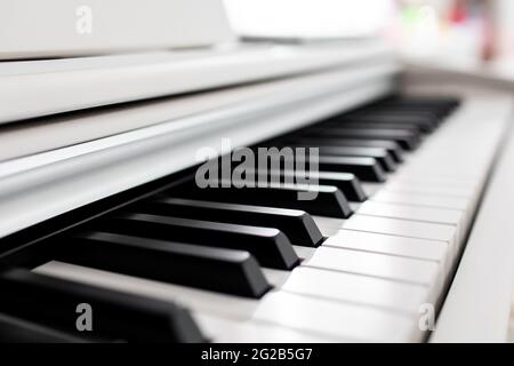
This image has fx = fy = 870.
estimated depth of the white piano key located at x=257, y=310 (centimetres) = 30
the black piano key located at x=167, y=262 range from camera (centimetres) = 32
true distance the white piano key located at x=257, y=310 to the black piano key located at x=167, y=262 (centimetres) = 4
